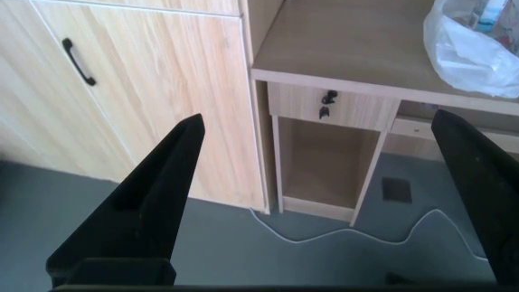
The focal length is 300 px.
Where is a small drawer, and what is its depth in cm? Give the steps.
Position in the image: (364, 111)
Edge pixels: (268, 97), (395, 115)
Span in the image = √((395 − 268)² + (115 − 97)²) = 128 px
True span ≈ 26.6 cm
Depth = focal length × true span ÷ span in the image = 300 × 26.6 ÷ 128 = 62.3 cm
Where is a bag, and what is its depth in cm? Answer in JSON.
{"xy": [475, 64], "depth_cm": 49.6}
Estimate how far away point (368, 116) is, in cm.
62.6
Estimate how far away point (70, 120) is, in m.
0.81
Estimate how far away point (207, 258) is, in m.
0.95
